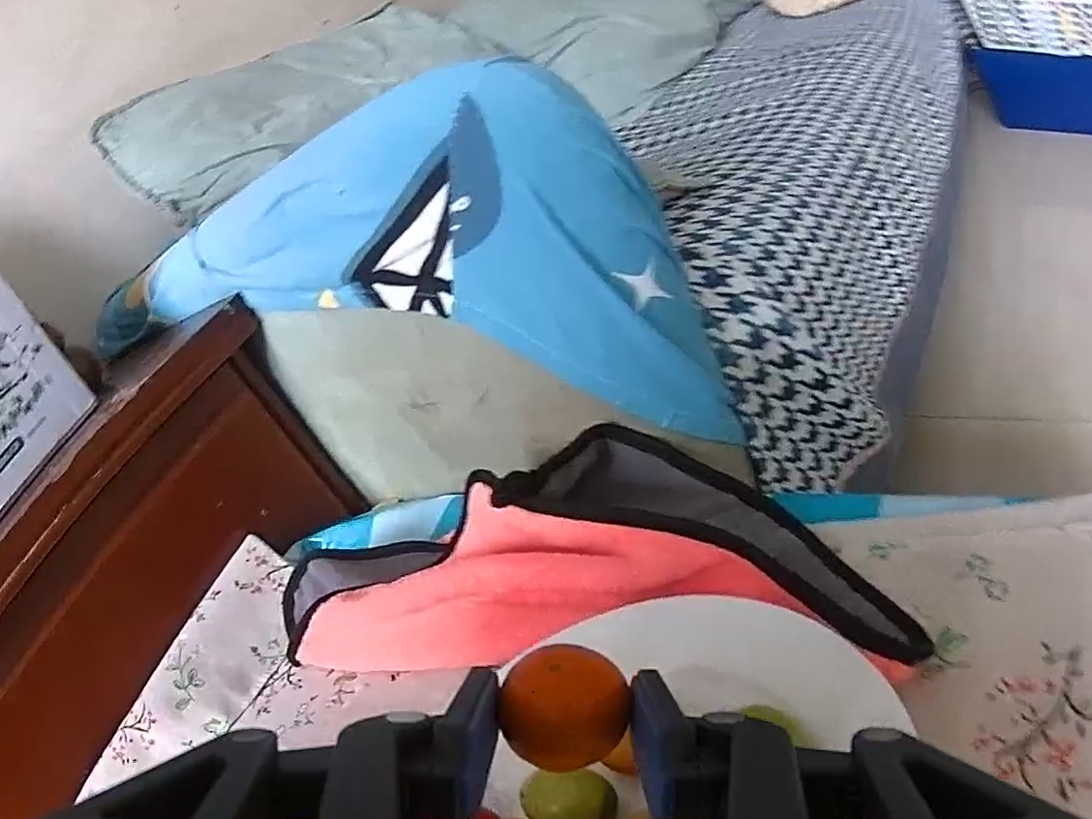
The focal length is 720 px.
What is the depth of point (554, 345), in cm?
33.6
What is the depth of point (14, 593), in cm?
33.7
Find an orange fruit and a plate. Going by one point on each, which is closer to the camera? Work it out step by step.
Orange fruit: at (561, 697), depth ≈ 12.9 cm
Plate: at (723, 653), depth ≈ 26.5 cm
Comparison: 12.9 < 26.5
Answer: orange fruit
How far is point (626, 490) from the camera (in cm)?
33.8
